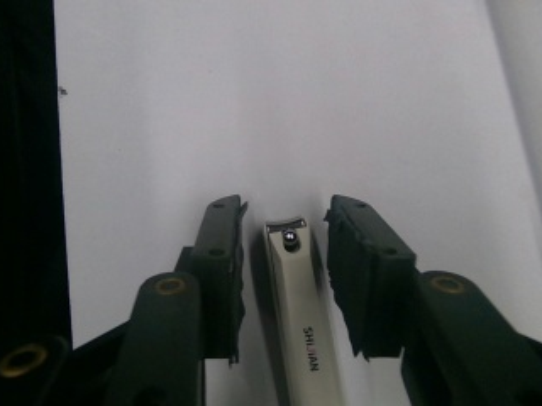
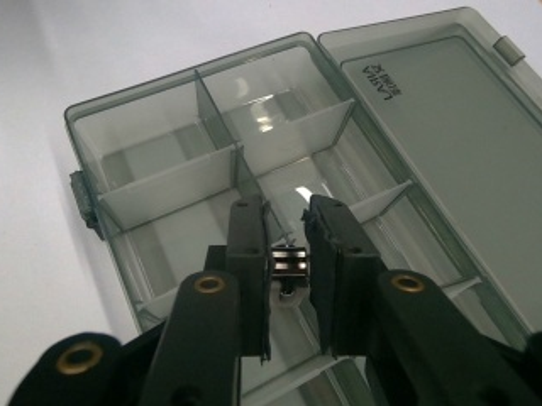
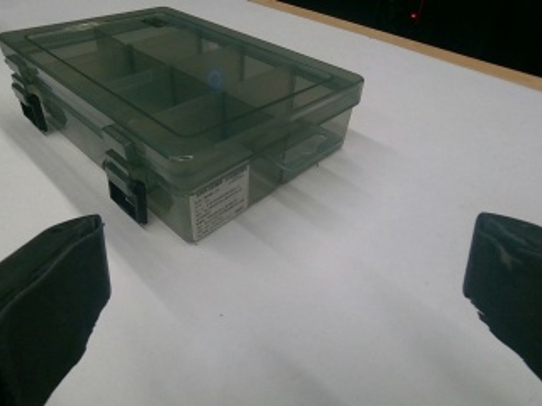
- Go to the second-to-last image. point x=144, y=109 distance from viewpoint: 18 cm
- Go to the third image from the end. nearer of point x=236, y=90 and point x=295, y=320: point x=295, y=320
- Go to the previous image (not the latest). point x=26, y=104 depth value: 21 cm
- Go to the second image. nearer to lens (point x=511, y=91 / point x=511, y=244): point x=511, y=244
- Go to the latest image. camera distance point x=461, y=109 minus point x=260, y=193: 11 cm
